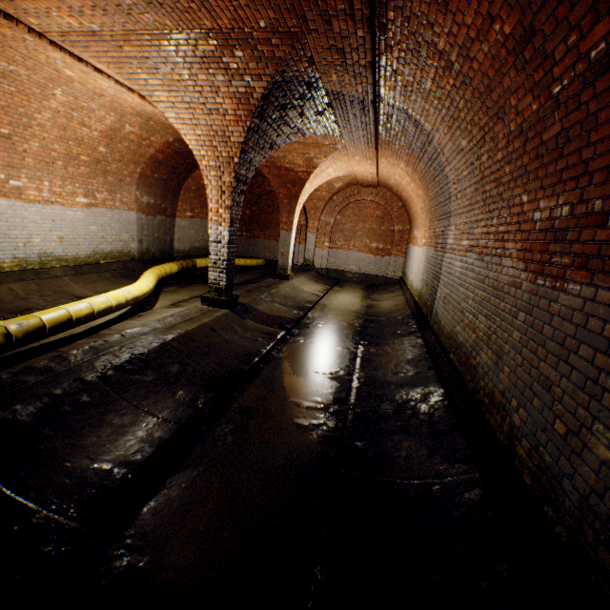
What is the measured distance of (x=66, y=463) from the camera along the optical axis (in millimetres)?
2689

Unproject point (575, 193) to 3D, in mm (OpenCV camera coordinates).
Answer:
(1986, -823, 2242)

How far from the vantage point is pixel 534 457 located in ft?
7.61

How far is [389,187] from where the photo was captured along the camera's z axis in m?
13.5

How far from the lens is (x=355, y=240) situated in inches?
624

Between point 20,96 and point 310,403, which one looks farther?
point 20,96

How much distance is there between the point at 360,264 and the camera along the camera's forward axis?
16.0 meters

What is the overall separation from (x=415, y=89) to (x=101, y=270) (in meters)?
9.49

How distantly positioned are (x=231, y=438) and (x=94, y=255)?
27.7 ft

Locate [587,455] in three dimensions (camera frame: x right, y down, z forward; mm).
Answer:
(1680, 893, 1813)

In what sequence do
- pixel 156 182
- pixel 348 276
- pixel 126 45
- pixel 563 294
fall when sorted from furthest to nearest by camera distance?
pixel 348 276, pixel 156 182, pixel 126 45, pixel 563 294

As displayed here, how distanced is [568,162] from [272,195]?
15625 millimetres

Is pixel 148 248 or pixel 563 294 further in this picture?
pixel 148 248

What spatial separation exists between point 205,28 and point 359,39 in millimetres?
2065

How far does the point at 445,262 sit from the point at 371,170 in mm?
6064

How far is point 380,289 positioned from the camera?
46.5 feet

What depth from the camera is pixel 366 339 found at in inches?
278

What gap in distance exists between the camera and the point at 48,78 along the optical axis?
598 centimetres

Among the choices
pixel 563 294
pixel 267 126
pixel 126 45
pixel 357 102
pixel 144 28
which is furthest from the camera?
pixel 267 126

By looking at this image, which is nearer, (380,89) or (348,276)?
(380,89)

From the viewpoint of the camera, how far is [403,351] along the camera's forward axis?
6168mm

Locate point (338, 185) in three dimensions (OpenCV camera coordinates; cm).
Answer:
(153, -542, 1382)

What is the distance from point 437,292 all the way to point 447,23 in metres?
4.56
